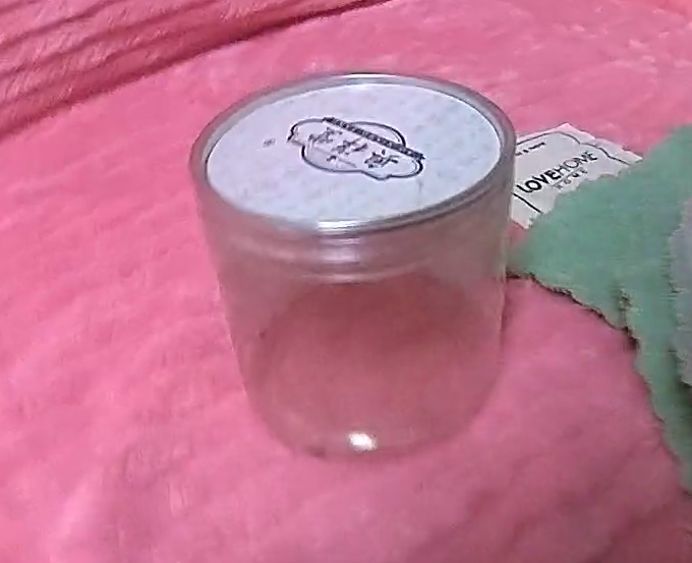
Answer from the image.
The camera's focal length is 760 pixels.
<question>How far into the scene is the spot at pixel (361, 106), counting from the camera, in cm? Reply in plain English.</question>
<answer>Relative to the camera, the spot at pixel (361, 106) sits at a depth of 22 cm.</answer>
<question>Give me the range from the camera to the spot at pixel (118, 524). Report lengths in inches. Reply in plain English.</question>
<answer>Relative to the camera, the spot at pixel (118, 524) sits at a depth of 8 in.</answer>
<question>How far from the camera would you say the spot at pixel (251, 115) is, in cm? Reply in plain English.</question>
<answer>The estimated depth of the spot at pixel (251, 115) from the camera is 22 cm.</answer>
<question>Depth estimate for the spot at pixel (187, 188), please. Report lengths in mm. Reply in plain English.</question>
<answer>The distance from the camera to the spot at pixel (187, 188) is 342 mm.</answer>
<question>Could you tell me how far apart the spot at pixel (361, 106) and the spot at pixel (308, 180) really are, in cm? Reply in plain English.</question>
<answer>The distance separating the spot at pixel (361, 106) and the spot at pixel (308, 180) is roughly 4 cm.</answer>
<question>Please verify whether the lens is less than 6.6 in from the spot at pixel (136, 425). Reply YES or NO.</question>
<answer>NO</answer>
